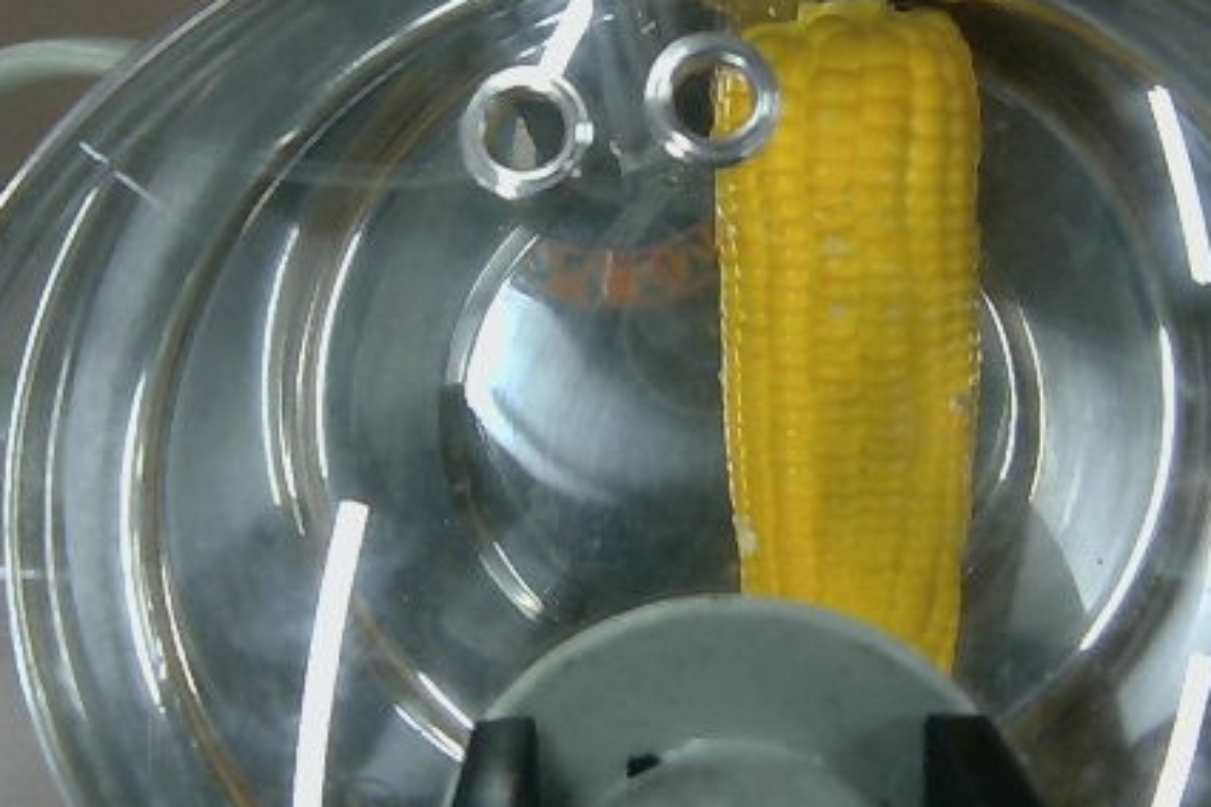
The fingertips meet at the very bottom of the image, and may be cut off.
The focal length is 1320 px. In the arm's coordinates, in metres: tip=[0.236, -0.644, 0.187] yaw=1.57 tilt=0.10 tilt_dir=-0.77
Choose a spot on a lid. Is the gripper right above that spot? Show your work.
Lid: at (337, 315)
Going straight down, the gripper lands at: (733, 800)
Gap right in the image ~ -0.079 m
Gap up in the image ~ 0.042 m
Image right, in the arm's axes = (cos(yaw), sin(yaw)) = (cos(1.57), sin(1.57)) = (0.001, 1.000)
Image up, in the arm's axes = (-sin(yaw), cos(yaw)) = (-1.000, 0.001)
Move = gap right * image right + gap up * image up = -0.079 * (0.001, 1.000) + 0.042 * (-1.000, 0.001) = (-0.042, -0.079) m
Target = tip + move = (0.236, -0.644) + (-0.042, -0.079) = (0.194, -0.723) m
Length of the move = sqrt((-0.042)**2 + (-0.079)**2) = 0.089 m
Lined up (within 0.02 m)? 0.089 >= 0.02, so no
